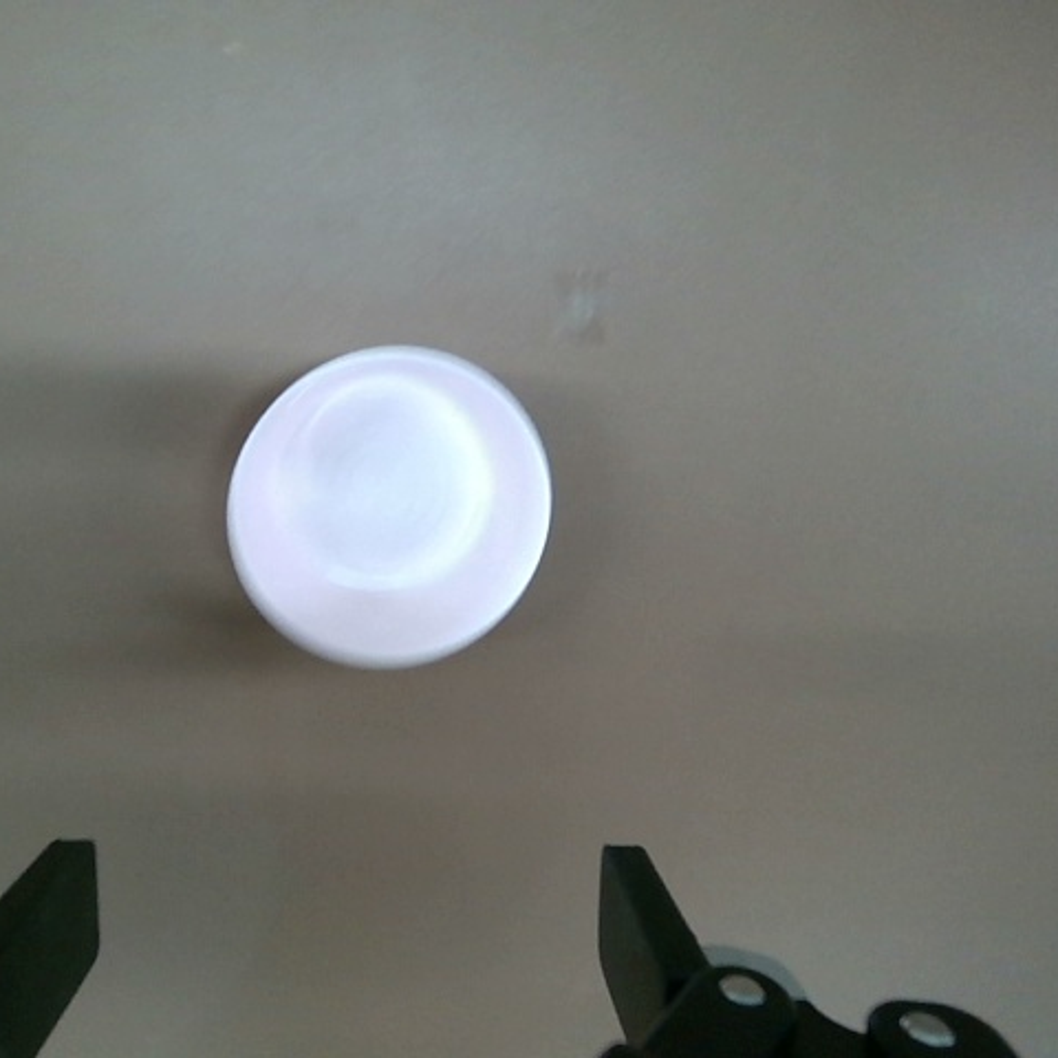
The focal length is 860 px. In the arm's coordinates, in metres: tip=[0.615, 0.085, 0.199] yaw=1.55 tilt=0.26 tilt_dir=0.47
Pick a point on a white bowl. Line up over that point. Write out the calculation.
White bowl: pixel (391, 483)
Going straight down, the gripper lands at: (319, 543)
Offset right in the image ≈ 0.032 m
Offset up in the image ≈ 0.023 m
Image right, in the arm's axes = (cos(yaw), sin(yaw)) = (cos(1.55), sin(1.55)) = (0.021, 1.000)
Image up, in the arm's axes = (-sin(yaw), cos(yaw)) = (-1.000, 0.021)
Move = offset right × image right + offset up × image up = 0.032 × (0.021, 1.000) + 0.023 × (-1.000, 0.021) = (-0.022, 0.032) m
Target = tip + move = (0.615, 0.085) + (-0.022, 0.032) = (0.593, 0.117) m
Length of the move = √((-0.022)² + 0.032²) = 0.039 m
Lined up before moving (within 0.02 m)? 0.039 ≥ 0.02, so no
